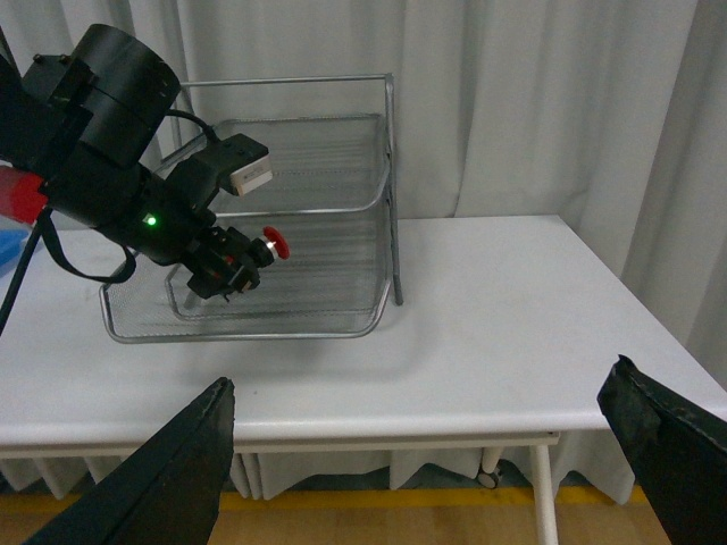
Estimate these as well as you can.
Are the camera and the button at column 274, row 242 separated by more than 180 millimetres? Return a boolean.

True

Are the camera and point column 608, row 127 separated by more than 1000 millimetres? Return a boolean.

False

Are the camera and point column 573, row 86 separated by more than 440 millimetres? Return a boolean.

True

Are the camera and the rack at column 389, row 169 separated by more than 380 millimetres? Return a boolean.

True

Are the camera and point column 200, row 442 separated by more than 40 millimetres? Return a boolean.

True

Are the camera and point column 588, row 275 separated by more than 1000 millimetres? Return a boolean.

False

